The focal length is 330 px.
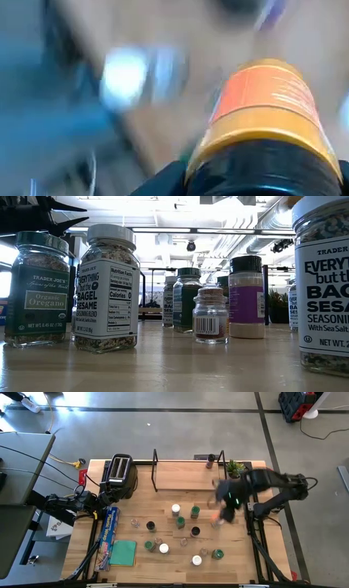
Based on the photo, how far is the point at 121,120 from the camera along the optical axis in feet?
1.642

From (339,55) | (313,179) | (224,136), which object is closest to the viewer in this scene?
(313,179)

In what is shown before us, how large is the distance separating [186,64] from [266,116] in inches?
13.51

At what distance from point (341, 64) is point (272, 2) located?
102 millimetres

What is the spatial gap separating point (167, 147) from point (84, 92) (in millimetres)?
157

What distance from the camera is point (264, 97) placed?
10.5cm

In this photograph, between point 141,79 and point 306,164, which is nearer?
point 306,164

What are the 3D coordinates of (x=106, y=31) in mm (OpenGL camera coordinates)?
(-91, 91, -485)

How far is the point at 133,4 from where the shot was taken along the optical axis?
455mm

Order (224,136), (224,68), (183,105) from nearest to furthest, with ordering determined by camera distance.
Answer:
(224,136) < (224,68) < (183,105)

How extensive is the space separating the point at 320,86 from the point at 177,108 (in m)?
0.188

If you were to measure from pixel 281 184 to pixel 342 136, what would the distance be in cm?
32.8

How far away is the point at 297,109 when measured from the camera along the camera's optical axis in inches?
3.92

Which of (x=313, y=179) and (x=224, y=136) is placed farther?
(x=224, y=136)

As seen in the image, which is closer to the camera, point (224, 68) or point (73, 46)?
point (224, 68)

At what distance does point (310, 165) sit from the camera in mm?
72

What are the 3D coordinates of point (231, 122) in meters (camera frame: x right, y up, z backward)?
(0.016, -0.007, -0.093)

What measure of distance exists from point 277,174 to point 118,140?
1.501 ft

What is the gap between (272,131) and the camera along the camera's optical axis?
0.083 metres

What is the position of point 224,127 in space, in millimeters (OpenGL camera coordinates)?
(14, -8, -93)

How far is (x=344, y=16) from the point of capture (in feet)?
1.070

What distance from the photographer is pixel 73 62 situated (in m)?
0.517

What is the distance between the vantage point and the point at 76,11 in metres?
0.506
